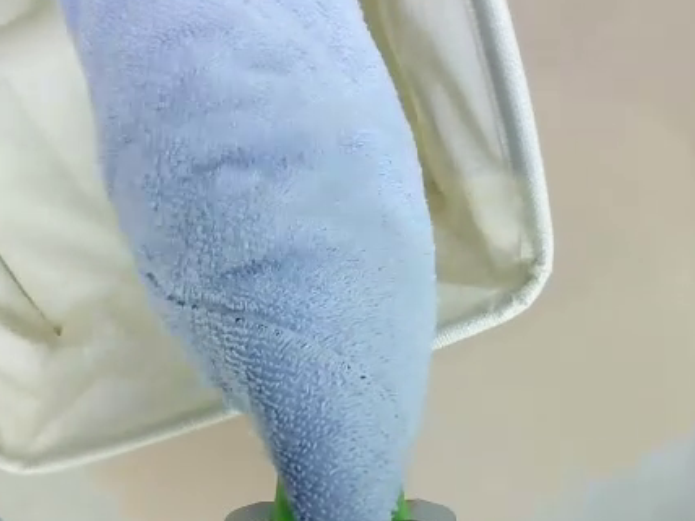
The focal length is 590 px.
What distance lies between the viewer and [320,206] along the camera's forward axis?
0.363 feet

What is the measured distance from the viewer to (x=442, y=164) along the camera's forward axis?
265 millimetres

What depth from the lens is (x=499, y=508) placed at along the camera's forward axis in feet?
1.78

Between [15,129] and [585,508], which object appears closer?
[15,129]

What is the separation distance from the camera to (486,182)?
23.6 centimetres

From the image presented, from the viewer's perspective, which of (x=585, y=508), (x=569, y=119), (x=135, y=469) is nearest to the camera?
(x=569, y=119)

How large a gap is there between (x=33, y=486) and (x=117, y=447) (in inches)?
65.79

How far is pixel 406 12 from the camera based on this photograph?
218 mm

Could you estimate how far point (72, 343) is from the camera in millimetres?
307

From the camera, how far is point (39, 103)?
27.5 cm

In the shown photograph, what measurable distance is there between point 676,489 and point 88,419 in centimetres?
289.8

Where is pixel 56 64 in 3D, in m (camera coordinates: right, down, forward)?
(-0.149, -0.105, 0.268)

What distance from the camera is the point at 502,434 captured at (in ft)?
1.59

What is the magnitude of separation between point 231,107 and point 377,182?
32 millimetres

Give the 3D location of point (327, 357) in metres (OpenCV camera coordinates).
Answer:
(-0.004, 0.018, 0.110)

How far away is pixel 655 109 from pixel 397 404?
35.0 cm

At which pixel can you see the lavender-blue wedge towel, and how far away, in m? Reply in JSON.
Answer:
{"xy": [270, 262], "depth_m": 0.107}
